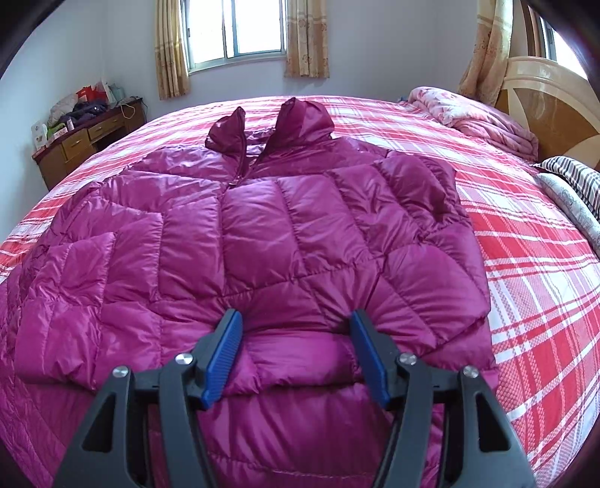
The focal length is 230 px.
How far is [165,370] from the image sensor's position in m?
0.065

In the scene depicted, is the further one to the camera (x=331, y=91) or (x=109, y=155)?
(x=331, y=91)

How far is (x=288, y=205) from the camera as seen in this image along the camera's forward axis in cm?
15.5

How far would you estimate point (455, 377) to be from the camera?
0.062 meters

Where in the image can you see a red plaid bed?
[525,262]

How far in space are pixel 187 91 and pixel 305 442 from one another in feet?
7.831

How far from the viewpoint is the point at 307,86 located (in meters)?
1.569

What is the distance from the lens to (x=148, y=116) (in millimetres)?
1730

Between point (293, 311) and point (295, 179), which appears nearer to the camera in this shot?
point (293, 311)

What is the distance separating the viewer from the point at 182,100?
5.444 ft

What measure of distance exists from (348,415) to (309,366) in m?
0.029

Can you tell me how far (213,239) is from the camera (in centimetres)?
13.7

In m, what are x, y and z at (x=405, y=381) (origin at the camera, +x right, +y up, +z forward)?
(0.039, -0.043, 0.064)

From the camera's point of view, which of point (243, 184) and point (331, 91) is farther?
point (331, 91)

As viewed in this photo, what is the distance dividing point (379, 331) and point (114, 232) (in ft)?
0.677

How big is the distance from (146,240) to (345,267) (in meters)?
0.133

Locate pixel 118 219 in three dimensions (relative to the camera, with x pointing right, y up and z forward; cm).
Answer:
(-15.6, 3.3, 16.2)

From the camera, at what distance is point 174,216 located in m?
0.152
